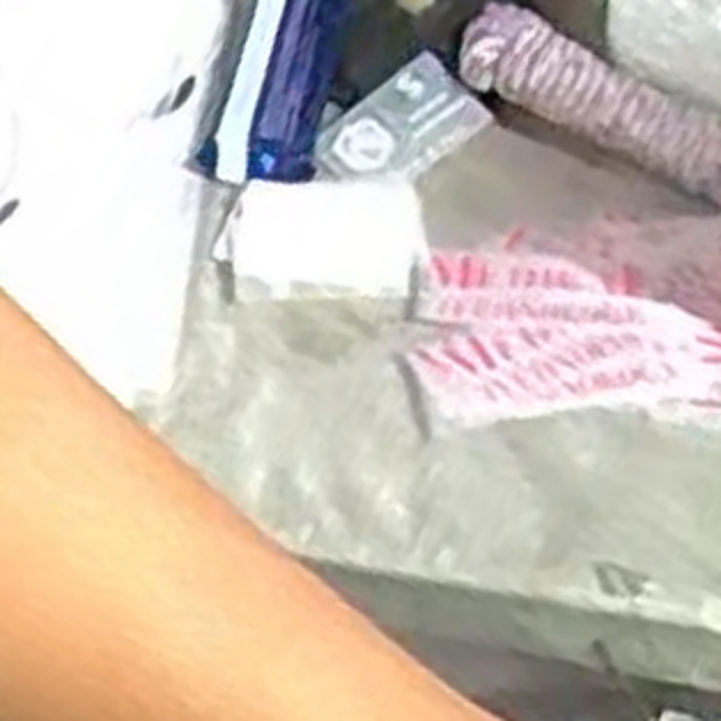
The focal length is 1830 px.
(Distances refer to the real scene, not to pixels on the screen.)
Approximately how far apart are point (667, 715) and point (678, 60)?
276 millimetres

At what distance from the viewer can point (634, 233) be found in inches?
28.64

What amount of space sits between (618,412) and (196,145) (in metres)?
0.213

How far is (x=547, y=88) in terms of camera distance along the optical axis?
2.460ft

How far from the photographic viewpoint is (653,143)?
737 millimetres

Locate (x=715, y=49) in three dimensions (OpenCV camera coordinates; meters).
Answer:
(0.145, -0.127, 0.745)

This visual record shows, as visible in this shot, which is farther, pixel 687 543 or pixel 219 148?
pixel 219 148

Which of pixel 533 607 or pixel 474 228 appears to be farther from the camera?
pixel 474 228

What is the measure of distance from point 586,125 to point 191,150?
16.2 cm

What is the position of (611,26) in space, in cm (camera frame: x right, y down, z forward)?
(10.6, -14.0, 76.5)

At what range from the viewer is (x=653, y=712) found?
2.117ft

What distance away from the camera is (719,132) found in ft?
2.406

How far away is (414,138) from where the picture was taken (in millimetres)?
762

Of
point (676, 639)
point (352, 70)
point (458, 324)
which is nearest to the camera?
point (676, 639)

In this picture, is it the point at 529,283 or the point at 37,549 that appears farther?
the point at 529,283

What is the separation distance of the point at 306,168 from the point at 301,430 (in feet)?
0.392

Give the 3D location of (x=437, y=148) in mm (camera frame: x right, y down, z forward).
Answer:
(32, -88, 759)

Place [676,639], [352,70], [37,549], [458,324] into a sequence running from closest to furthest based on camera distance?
[37,549] → [676,639] → [458,324] → [352,70]

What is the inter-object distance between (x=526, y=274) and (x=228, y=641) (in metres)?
0.378

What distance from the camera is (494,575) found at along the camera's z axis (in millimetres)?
625

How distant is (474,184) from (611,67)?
0.074 m

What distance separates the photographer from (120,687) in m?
0.350

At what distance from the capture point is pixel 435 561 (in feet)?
2.058
